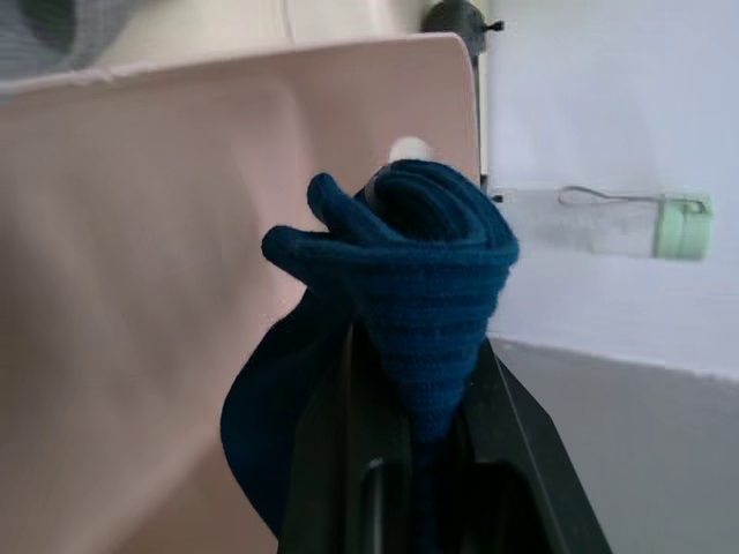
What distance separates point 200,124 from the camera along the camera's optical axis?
0.192 meters

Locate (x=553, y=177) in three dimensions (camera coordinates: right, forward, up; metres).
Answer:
(0.236, 0.570, 0.126)

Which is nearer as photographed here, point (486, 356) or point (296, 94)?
point (486, 356)

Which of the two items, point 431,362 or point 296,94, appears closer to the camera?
point 431,362

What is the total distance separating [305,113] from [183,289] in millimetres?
110

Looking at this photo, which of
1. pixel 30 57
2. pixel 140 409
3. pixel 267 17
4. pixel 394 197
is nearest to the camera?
pixel 394 197

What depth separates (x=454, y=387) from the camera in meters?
0.062

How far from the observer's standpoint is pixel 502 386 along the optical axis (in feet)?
0.215

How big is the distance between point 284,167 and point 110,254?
104 millimetres

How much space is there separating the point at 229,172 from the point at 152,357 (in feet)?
0.291

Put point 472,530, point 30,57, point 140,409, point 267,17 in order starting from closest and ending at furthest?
1. point 472,530
2. point 30,57
3. point 140,409
4. point 267,17

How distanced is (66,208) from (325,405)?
0.439 feet

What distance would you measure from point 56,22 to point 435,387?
0.415 feet

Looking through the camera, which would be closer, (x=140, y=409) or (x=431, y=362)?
(x=431, y=362)

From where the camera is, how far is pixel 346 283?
0.067 meters

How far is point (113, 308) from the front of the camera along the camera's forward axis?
169mm

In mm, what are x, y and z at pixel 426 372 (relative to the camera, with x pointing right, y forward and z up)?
(8, 61, -13)

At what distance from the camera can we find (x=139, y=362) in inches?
7.11

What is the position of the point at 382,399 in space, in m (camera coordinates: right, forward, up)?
(0.002, 0.061, -0.017)

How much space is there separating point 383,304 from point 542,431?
0.090ft

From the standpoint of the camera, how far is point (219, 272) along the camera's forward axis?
21.3 cm

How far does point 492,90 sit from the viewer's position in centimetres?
55.7

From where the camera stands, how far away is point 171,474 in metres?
0.196
